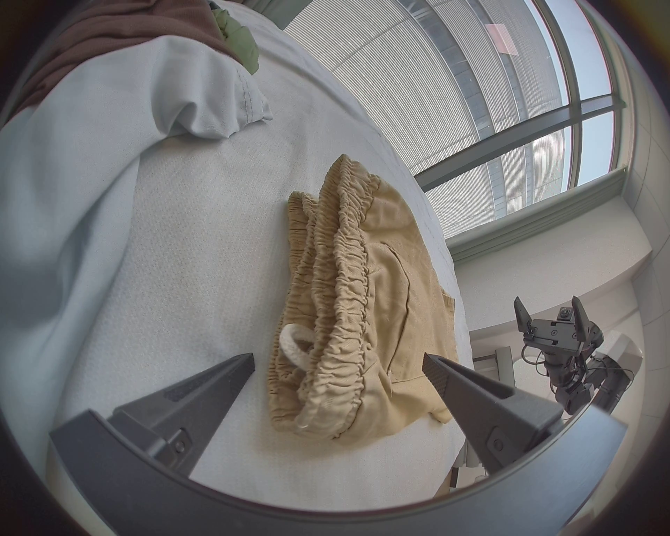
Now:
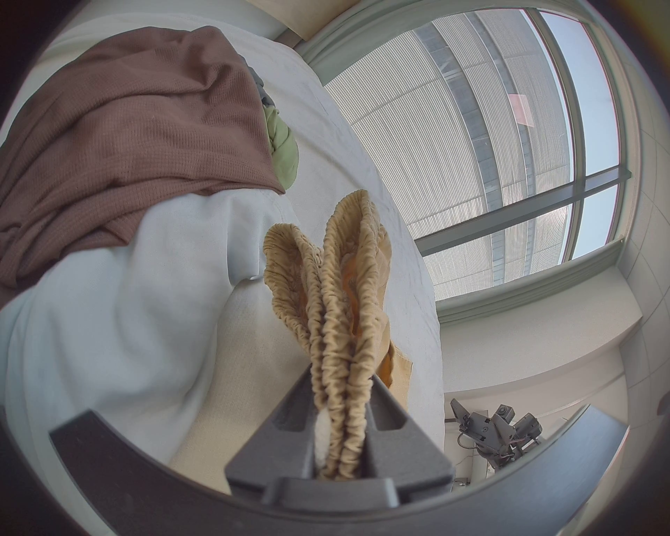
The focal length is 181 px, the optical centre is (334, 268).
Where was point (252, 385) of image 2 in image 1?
[200, 302]
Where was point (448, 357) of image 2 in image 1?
[463, 296]
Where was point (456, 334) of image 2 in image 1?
[469, 271]
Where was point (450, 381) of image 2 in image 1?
[470, 319]
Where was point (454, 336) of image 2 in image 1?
[467, 273]
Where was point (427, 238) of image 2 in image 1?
[423, 174]
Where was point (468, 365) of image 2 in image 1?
[485, 302]
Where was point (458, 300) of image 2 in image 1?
[466, 236]
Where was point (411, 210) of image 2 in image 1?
[403, 144]
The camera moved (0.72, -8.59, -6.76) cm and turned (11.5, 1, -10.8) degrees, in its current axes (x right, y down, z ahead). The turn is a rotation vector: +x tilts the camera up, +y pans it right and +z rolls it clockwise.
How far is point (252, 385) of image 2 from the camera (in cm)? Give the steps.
Same point in image 1: (200, 302)
Lens distortion: too large to triangulate
Depth ≈ 13.3 cm
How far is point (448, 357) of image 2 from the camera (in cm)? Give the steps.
Same point in image 1: (463, 296)
Lens distortion: too large to triangulate
Depth ≈ 162.4 cm
